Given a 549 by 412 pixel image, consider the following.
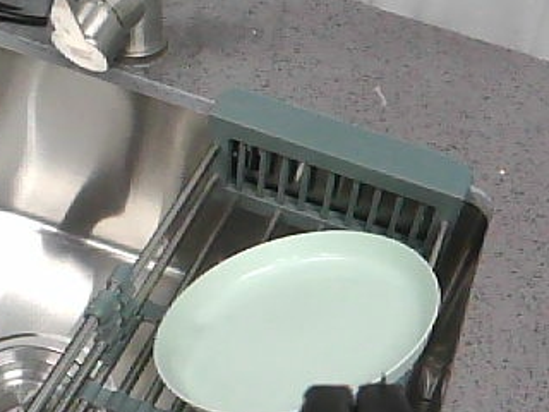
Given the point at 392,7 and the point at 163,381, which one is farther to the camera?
the point at 392,7

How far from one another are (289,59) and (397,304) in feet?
0.759

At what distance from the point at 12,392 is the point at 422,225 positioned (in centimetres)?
34.5

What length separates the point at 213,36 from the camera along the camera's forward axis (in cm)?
67.9

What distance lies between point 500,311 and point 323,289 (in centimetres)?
12.3

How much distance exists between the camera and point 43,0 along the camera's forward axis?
531 millimetres

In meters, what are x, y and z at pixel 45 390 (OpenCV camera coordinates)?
(-0.127, 0.104, 0.489)

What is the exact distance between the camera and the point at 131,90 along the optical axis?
0.635 meters

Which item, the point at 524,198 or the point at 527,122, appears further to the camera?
the point at 527,122

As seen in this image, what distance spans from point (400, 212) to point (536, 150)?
0.115 meters

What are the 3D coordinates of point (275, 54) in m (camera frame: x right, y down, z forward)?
(0.001, -0.119, 0.672)

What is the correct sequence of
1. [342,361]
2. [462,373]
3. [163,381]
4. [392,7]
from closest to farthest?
1. [462,373]
2. [342,361]
3. [163,381]
4. [392,7]

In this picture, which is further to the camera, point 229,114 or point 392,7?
point 392,7

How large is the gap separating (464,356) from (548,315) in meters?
0.067

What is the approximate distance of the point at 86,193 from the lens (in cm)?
72.4

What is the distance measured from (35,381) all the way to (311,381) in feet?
0.911

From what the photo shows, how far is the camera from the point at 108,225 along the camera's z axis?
29.17 inches

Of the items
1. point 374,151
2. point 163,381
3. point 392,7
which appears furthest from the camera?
point 392,7

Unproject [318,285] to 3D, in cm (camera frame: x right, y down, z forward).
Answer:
(3.0, 5.5, 58.0)

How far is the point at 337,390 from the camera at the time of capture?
113 mm

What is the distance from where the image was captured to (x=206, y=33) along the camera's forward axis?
68.1 centimetres

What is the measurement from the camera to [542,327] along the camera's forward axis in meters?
0.510

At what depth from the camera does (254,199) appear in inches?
25.41
